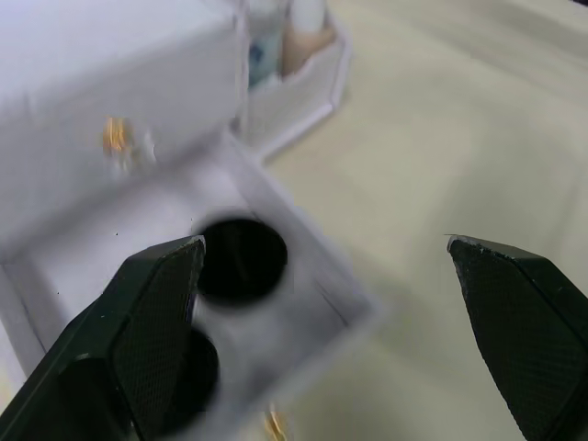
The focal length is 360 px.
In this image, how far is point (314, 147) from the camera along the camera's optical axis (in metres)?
0.30

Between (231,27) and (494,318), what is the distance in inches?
6.20

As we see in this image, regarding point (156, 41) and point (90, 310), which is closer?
point (90, 310)

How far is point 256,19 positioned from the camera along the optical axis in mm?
228

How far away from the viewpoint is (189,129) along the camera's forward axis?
7.22 inches

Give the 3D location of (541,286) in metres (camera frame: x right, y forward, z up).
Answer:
(0.046, 0.067, -0.013)

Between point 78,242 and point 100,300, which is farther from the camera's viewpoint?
point 78,242

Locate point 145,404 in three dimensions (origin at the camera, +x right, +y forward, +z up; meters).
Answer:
(-0.026, 0.063, -0.033)

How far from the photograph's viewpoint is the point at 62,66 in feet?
0.43

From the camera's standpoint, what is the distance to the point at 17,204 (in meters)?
0.14

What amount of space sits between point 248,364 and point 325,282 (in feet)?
0.22

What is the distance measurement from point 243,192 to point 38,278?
120 mm

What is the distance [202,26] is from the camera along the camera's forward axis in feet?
0.52

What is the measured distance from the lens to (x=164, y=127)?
16.9cm

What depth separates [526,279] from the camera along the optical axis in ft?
0.23

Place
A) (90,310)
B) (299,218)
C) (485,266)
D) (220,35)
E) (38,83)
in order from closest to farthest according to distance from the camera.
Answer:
(90,310)
(485,266)
(38,83)
(220,35)
(299,218)

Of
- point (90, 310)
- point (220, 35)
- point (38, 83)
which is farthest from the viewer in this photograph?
point (220, 35)

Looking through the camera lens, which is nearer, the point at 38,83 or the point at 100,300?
the point at 100,300

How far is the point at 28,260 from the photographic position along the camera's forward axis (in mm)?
182

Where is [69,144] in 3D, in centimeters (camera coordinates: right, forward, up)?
(-8.7, 14.0, 2.8)

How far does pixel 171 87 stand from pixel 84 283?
0.355ft

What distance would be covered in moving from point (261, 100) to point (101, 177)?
4.20 inches

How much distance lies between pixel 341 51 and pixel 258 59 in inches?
2.68
